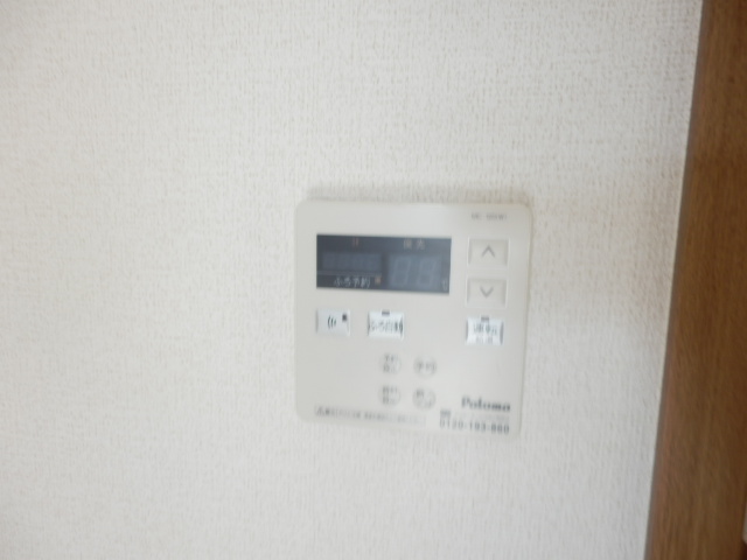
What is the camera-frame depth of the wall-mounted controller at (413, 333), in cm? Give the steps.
Opposite edges: (295, 318), (527, 318)
Physical span across the line of sight ≈ 12.5 cm
Span in pixels = 527 - 295 = 232 px
Focal length ≈ 520 px
Distance from the camera = focal length · physical span / span in pixels = 520 · 12.5 / 232 = 28.0 cm
